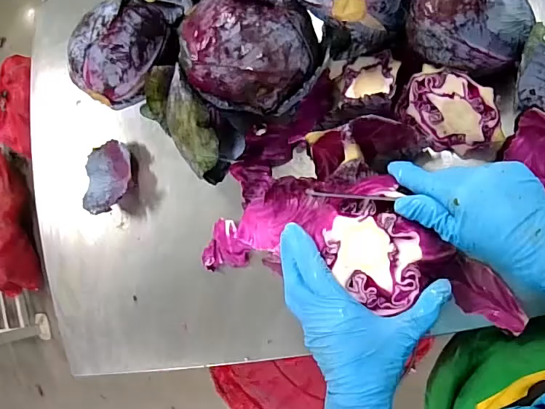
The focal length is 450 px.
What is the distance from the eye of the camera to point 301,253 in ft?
1.197

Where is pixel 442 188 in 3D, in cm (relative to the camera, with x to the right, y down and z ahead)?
(12.5, -1.4, 31.4)

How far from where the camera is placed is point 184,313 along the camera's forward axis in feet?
1.978

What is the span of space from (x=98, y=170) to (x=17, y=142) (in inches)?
36.35

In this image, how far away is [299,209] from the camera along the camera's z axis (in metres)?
0.492

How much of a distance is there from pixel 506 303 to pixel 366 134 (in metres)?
0.222

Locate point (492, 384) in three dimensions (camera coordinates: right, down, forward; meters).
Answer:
(0.208, 0.174, 0.370)

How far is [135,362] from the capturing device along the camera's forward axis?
0.650 m

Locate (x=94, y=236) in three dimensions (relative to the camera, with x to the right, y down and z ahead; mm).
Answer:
(-290, 44, 683)

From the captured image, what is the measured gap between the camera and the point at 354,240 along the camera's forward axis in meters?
0.358

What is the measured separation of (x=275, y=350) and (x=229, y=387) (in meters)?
0.273

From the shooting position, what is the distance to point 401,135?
42.0cm

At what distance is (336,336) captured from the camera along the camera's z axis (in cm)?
33.3

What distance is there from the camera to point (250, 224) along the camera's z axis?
1.674 ft

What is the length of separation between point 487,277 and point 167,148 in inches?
17.61

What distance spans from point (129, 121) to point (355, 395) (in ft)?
1.662

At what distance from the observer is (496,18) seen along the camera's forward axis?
1.069 ft
